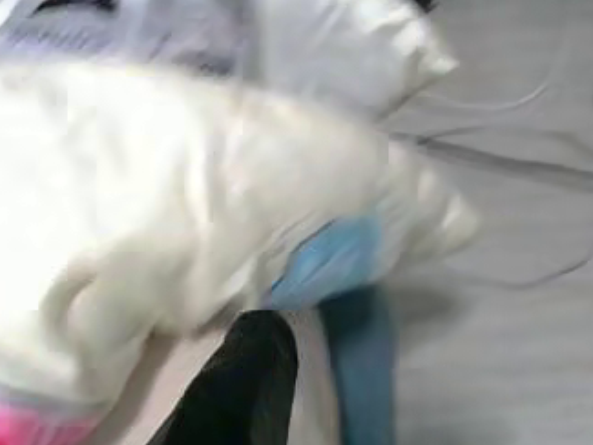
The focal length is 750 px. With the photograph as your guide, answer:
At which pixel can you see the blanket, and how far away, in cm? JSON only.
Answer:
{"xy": [81, 205], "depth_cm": 27.8}

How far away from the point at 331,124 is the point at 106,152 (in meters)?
0.10

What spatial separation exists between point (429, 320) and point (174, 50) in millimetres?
541

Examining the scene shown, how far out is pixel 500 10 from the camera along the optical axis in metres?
0.94

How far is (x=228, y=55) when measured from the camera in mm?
345

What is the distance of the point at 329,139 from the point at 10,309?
0.473 ft

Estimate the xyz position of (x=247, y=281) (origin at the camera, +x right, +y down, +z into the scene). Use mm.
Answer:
(-19, 24, 305)

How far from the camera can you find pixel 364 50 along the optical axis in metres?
0.40

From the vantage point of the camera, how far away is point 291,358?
0.10 m

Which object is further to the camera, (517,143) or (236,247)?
(517,143)

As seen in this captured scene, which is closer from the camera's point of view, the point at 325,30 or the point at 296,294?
the point at 296,294

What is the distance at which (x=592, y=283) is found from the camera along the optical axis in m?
0.77

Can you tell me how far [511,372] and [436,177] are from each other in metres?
0.43

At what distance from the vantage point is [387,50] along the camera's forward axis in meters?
0.41

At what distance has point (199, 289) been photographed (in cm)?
29.6

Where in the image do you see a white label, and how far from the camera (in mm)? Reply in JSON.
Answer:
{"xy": [143, 4], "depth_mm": 344}

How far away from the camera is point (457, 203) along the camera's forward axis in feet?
1.35

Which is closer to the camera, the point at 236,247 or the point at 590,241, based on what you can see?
the point at 236,247

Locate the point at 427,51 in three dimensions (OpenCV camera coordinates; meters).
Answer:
(0.075, -0.096, 0.418)
